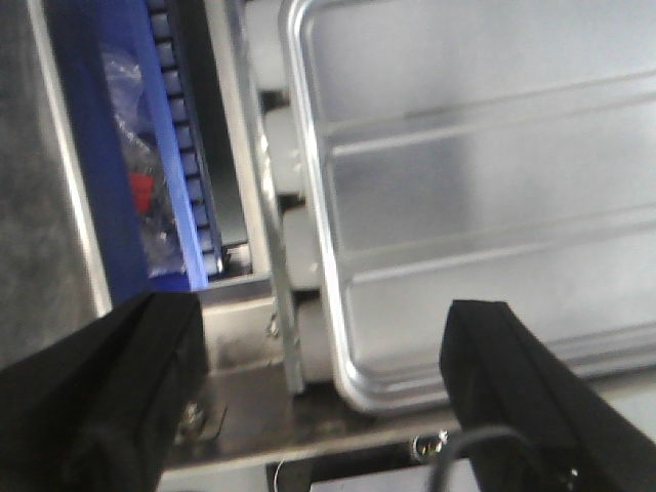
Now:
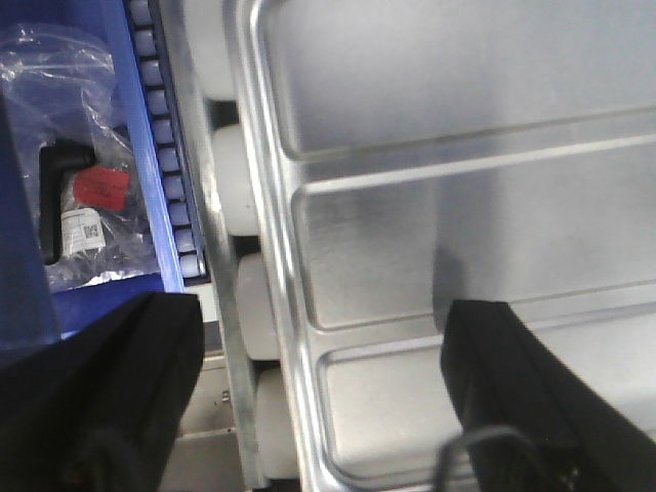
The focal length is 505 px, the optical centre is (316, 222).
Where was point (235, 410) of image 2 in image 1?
[281, 334]
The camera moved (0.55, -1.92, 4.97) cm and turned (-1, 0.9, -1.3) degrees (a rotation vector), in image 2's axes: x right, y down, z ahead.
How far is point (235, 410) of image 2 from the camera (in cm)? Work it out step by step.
Match in image 1: (281, 334)
Lens distortion: small
Corrected for the turn = (281, 334) rotated by (1, -0.9, 1.3) degrees = (271, 324)
Shift in y = 324 - 410 = -86 px
Pixels from centre = 324 - 222 = 102 px
Depth = (focal length * move down - pixels from centre * move ahead) / shift = (505 * (-1.92) - 102 * 4.97) / (-86) = (-969.6 - 506.94) / (-86) = -1476.54 / (-86) = 17.2 cm
